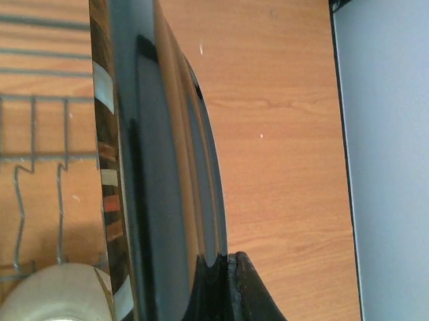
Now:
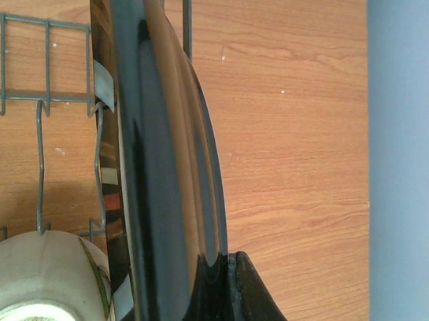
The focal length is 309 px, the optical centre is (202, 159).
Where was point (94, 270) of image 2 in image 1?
[106, 293]
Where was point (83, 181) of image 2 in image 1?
[95, 221]
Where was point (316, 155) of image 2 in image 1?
[296, 188]
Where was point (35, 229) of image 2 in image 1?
[57, 261]
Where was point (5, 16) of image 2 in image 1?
[34, 97]
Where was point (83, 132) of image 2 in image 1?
[94, 182]
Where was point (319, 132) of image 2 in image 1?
[298, 168]
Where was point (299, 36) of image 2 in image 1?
[273, 88]
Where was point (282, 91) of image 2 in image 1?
[262, 135]
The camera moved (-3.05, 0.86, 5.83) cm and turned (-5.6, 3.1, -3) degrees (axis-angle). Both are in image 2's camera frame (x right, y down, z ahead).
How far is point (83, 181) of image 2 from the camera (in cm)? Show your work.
Same point in image 1: (95, 221)
Lens distortion: small
Without the rotation = (95, 221) rotated by (5.6, -3.1, 3) degrees = (75, 185)
Disparity in x = 75 - 83 = -8 px, too small to triangulate
Depth by eye ≈ 25.6 cm
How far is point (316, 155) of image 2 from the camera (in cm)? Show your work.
Same point in image 1: (296, 188)
Lens distortion: small
Without the rotation = (296, 188) rotated by (5.6, -3.1, 3) degrees = (277, 162)
Disparity in x = 277 - 316 = -39 px
Pixels from centre = 277 - 202 = 75 px
Depth = (focal length · move right - pixels from centre · move ahead) / disparity = (309 · (-3.05) - 75 · 5.83) / (-39) = (-942.45 - 437.25) / (-39) = -1379.7 / (-39) = 35.4 cm
